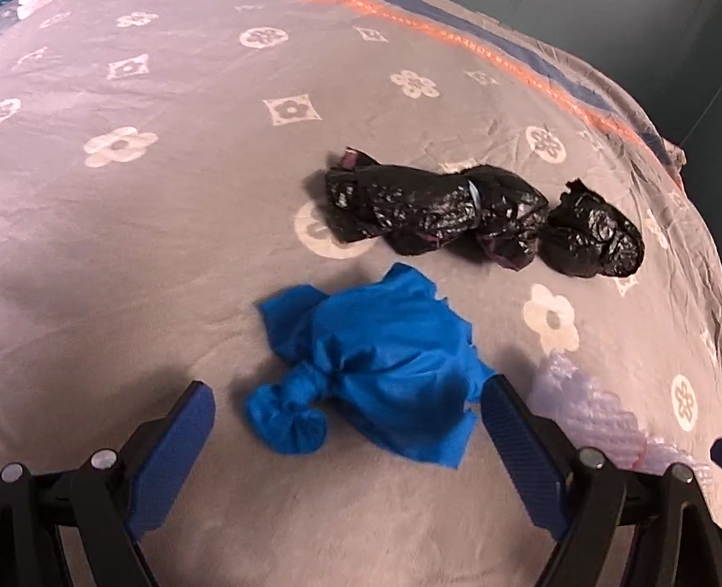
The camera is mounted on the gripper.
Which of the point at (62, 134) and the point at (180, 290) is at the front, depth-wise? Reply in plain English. Closer: the point at (180, 290)
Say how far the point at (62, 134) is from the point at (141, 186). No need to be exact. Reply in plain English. They're about 9 cm apart.
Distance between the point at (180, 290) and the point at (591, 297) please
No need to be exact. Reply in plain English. Roughly 25 cm in a straight line.
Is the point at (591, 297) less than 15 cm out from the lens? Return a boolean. False
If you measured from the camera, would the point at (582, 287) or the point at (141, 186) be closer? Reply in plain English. The point at (141, 186) is nearer the lens.
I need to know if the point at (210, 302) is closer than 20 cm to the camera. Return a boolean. True
